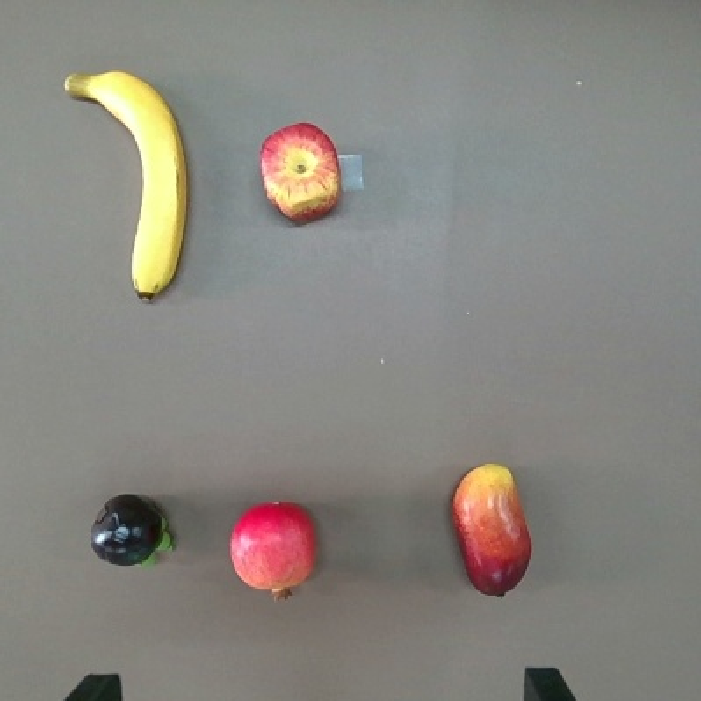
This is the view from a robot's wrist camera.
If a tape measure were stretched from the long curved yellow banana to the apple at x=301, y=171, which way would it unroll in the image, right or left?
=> right
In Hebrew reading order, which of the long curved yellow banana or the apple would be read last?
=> the long curved yellow banana
